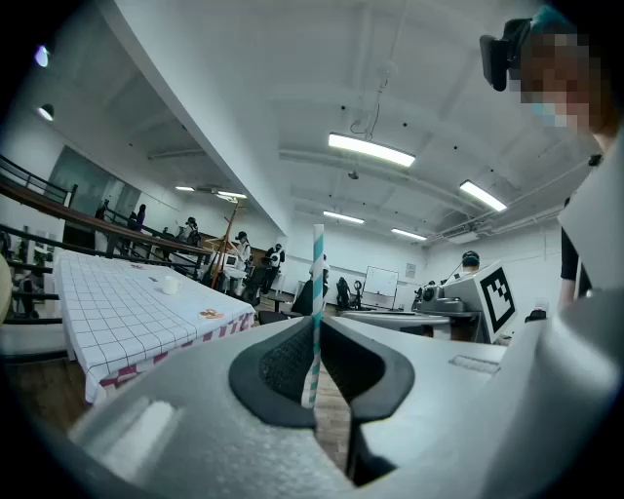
How far away from the viewer does the point at 392,290 sit?
A: 19.94m
B: 9.77m
C: 2.34m
D: 4.78m

D

How far away from the viewer does the point at 277,189 sit?
A: 1.85m
B: 3.55m

B

Determine whether the point at 294,295 or the point at 365,196 is closer to the camera.
A: the point at 294,295
B: the point at 365,196

B

Between the point at 265,341 and the point at 418,243, which is further from where the shot was taken?
A: the point at 265,341
B: the point at 418,243

B

